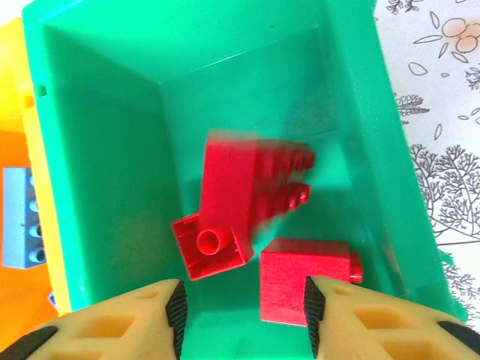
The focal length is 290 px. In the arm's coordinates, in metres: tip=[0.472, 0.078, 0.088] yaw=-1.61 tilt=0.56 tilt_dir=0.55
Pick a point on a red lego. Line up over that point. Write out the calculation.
Red lego: at (289, 260)
Where the gripper would land: (272, 262)
Error right in the image ~ 0.007 m
Error up in the image ~ 0.001 m
Image right, in the arm's axes = (cos(yaw), sin(yaw)) = (cos(-1.61), sin(-1.61)) = (-0.039, -0.999)
Image up, in the arm's axes = (-sin(yaw), cos(yaw)) = (0.999, -0.039)
Move = error right * image right + error up * image up = 0.007 * (-0.039, -0.999) + 0.001 * (0.999, -0.039) = (0.001, -0.007) m
New position = tip + move = (0.472, 0.078) + (0.001, -0.007) = (0.473, 0.071) m
Distance to move = sqrt(0.001**2 + (-0.007)**2) = 0.007 m
Lined up to begin with (within 0.02 m)? 0.007 < 0.02, so yes
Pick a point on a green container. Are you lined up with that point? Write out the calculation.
Green container: at (136, 76)
Where the gripper would land: (272, 262)
Error right in the image ~ -0.076 m
Error up in the image ~ 0.094 m
Image right, in the arm's axes = (cos(yaw), sin(yaw)) = (cos(-1.61), sin(-1.61)) = (-0.039, -0.999)
Image up, in the arm's axes = (-sin(yaw), cos(yaw)) = (0.999, -0.039)
Move = error right * image right + error up * image up = -0.076 * (-0.039, -0.999) + 0.094 * (0.999, -0.039) = (0.097, 0.072) m
New position = tip + move = (0.472, 0.078) + (0.097, 0.072) = (0.569, 0.150) m
Distance to move = sqrt(0.097**2 + 0.072**2) = 0.121 m
Lined up (within 0.02 m)? 0.121 >= 0.02, so no
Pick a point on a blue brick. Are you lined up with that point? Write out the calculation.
Blue brick: at (22, 247)
Where the gripper would land: (272, 262)
Error right in the image ~ -0.157 m
Error up in the image ~ -0.002 m
Image right, in the arm's axes = (cos(yaw), sin(yaw)) = (cos(-1.61), sin(-1.61)) = (-0.039, -0.999)
Image up, in the arm's axes = (-sin(yaw), cos(yaw)) = (0.999, -0.039)
Move = error right * image right + error up * image up = -0.157 * (-0.039, -0.999) + (-0.002) * (0.999, -0.039) = (0.004, 0.157) m
New position = tip + move = (0.472, 0.078) + (0.004, 0.157) = (0.476, 0.235) m
Distance to move = sqrt(0.004**2 + 0.157**2) = 0.157 m
Lined up (within 0.02 m)? 0.157 >= 0.02, so no
